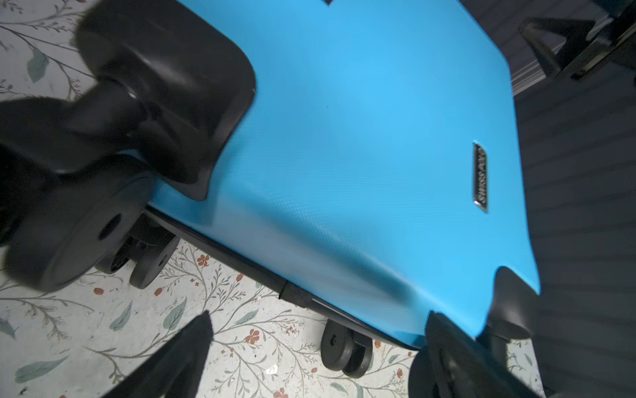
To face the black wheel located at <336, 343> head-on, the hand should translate two centimetres to the right and eighteen centimetres down.
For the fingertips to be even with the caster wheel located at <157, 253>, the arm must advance eleven centimetres.
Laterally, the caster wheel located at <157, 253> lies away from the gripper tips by fifteen centimetres to the left.
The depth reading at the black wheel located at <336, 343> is twenty-seven centimetres.
